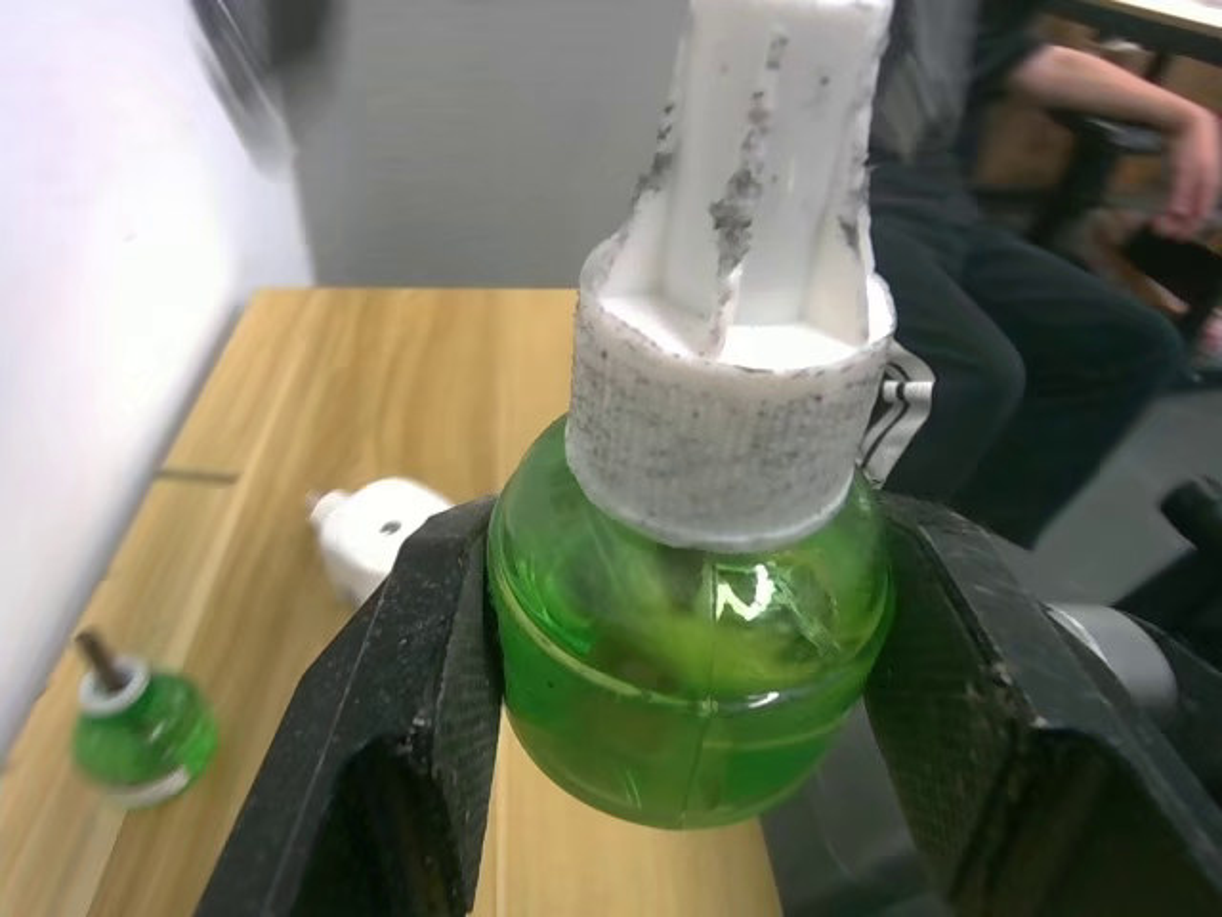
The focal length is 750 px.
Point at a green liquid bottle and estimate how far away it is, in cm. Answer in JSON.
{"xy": [686, 633], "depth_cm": 6.5}
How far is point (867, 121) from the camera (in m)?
0.056
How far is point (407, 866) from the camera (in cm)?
6.2
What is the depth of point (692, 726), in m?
0.068
